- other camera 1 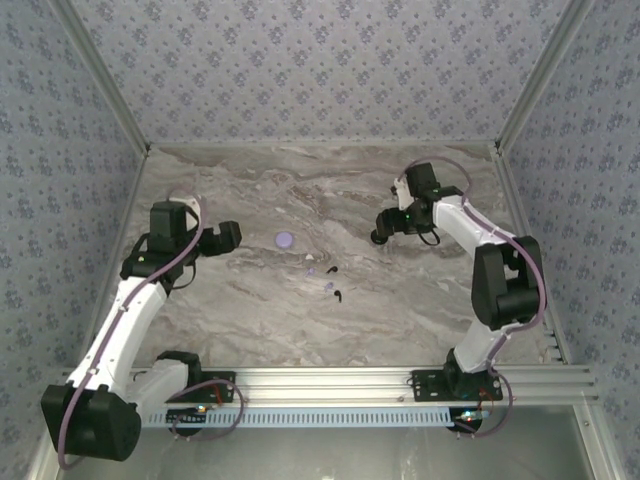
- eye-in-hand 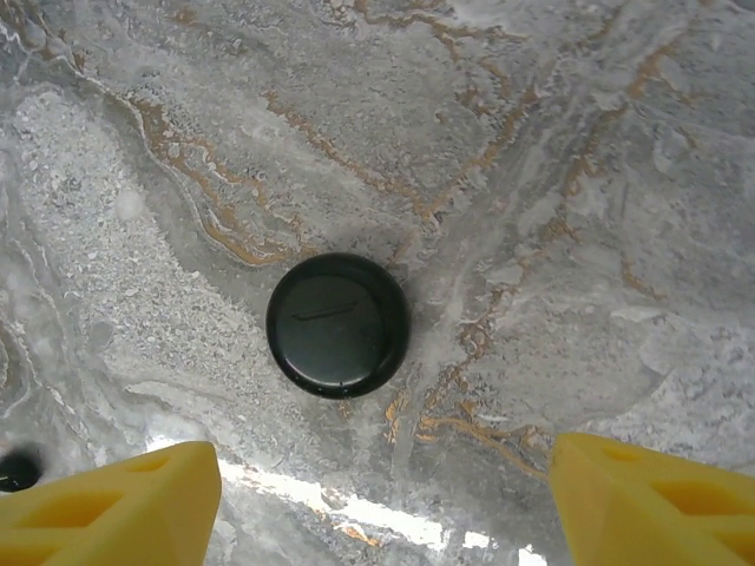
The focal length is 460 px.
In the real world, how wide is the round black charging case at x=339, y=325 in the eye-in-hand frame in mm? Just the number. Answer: 47
